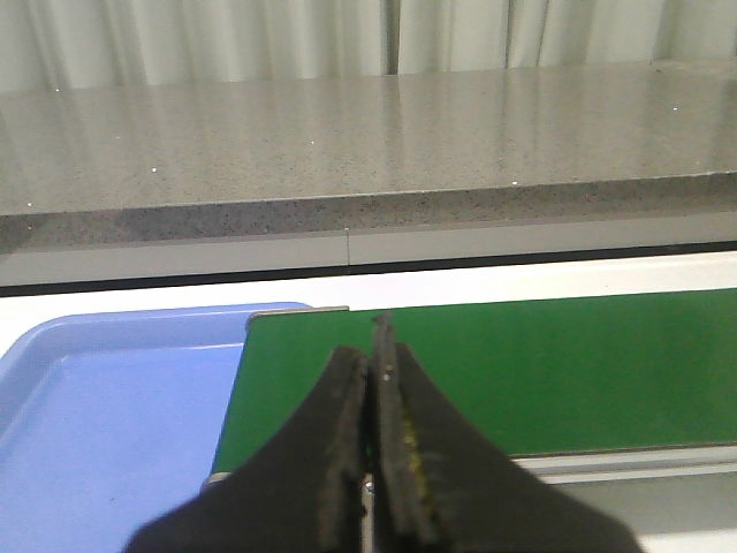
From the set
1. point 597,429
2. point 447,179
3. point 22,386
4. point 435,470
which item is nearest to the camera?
point 435,470

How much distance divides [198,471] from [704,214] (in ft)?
1.83

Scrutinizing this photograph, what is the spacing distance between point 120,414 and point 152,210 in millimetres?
210

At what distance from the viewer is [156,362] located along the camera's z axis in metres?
0.49

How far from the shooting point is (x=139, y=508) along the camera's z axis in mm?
364

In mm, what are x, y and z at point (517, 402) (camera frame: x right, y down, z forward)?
(89, 90, 344)

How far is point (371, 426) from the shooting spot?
10.4 cm

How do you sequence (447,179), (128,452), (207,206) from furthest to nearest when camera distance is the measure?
(447,179) → (207,206) → (128,452)

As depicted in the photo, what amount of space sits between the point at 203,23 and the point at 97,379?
775mm

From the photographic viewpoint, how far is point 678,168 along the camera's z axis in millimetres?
609

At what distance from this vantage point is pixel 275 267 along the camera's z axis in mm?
610

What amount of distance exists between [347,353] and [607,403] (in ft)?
0.93

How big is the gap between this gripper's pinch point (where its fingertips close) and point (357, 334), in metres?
0.29

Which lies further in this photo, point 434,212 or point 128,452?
point 434,212

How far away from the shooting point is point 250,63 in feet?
3.53

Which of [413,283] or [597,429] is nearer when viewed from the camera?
[597,429]

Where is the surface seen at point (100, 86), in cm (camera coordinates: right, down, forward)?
(-50.3, -31.2, 107.5)

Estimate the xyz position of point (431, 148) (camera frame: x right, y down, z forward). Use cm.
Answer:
(7.6, -13.0, 69.7)

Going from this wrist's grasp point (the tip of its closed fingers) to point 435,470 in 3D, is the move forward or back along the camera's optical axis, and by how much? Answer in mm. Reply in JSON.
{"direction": "back", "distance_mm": 49}

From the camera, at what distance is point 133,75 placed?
1.08m

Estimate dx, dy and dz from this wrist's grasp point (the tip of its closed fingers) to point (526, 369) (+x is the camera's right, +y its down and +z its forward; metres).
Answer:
(0.102, 0.042, 0.252)

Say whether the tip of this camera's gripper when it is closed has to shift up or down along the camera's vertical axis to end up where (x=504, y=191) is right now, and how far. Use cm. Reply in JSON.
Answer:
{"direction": "up", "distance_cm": 9.6}

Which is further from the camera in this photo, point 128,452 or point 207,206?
point 207,206

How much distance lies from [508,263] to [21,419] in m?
0.47

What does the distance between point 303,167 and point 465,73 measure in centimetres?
56.9

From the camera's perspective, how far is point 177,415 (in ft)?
1.42

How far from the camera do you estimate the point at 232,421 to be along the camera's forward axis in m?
0.34
